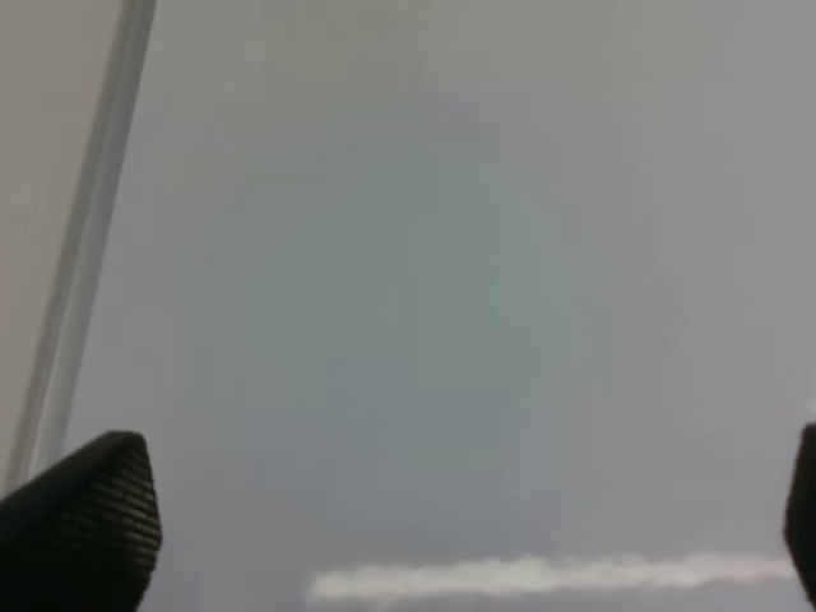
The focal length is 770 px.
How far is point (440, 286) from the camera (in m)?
0.411
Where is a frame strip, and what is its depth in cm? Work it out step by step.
Pixel: (91, 228)
Opposite edges: (64, 241), (103, 251)
Size in the image = √((103 − 64)² + (251 − 241)²) = 40 px
Real size ≈ 2.3 cm
Depth = focal length × real size / size in the image = 770 × 2.3 / 40 = 44.3 cm
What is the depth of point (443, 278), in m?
0.413
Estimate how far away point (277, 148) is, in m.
0.447
